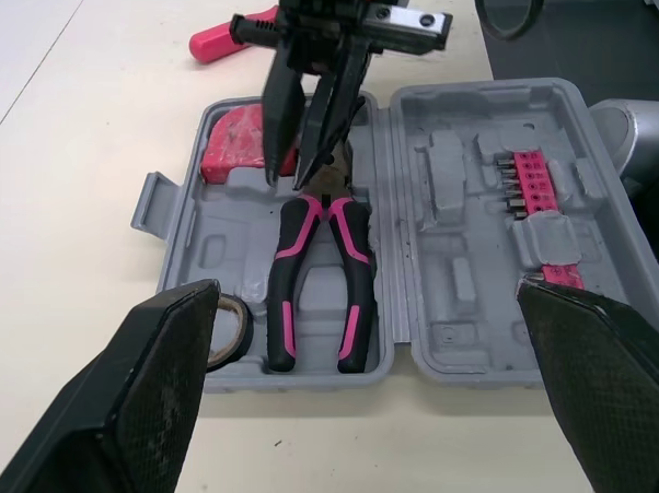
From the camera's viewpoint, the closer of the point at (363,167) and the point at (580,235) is the point at (580,235).
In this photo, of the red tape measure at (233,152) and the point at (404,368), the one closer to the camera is the point at (404,368).
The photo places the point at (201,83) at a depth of 34.7 cm.
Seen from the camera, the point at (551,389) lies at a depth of 8.7 cm.
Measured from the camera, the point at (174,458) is 7.2 cm away.
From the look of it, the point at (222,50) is 35.8 cm from the camera.
